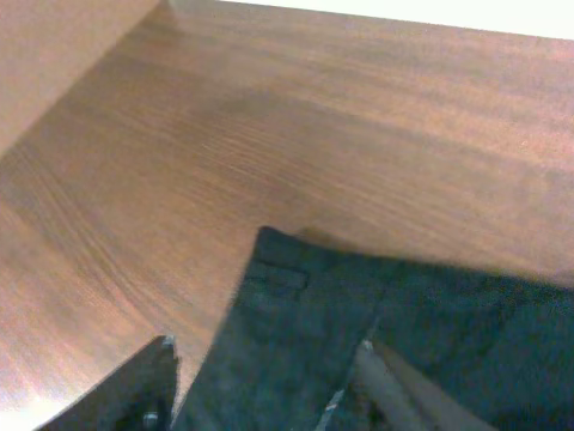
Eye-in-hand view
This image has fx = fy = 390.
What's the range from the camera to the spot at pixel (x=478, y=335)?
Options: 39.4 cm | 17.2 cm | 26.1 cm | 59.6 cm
26.1 cm
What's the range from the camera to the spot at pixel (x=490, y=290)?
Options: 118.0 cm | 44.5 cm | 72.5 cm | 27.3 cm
27.3 cm
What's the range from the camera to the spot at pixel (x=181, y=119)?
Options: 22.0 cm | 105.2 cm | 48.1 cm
48.1 cm
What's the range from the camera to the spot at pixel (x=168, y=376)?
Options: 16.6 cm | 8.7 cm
8.7 cm
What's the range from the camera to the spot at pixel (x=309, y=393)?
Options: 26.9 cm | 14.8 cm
26.9 cm
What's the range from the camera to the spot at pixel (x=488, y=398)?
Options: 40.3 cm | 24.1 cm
24.1 cm
